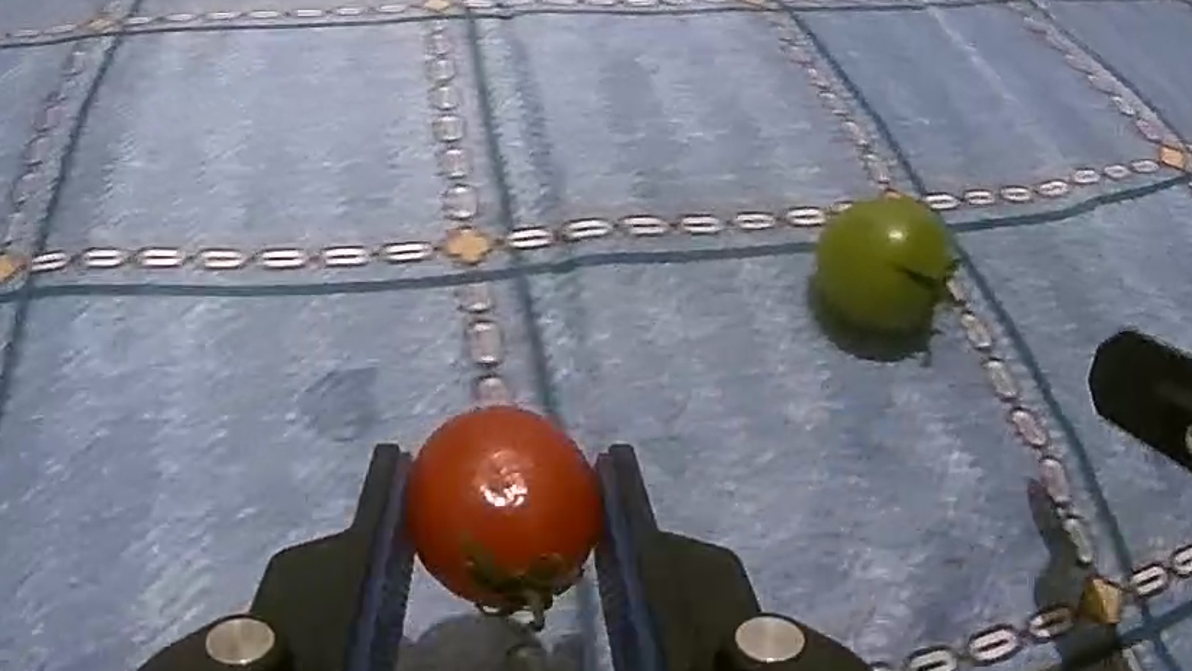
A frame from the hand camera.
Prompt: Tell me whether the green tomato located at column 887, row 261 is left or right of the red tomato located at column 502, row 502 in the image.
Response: right

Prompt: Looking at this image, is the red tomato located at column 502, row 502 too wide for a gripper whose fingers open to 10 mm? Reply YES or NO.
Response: YES

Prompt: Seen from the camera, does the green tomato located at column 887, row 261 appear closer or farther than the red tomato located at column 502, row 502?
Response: farther

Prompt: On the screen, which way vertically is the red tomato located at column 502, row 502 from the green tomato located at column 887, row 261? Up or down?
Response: down

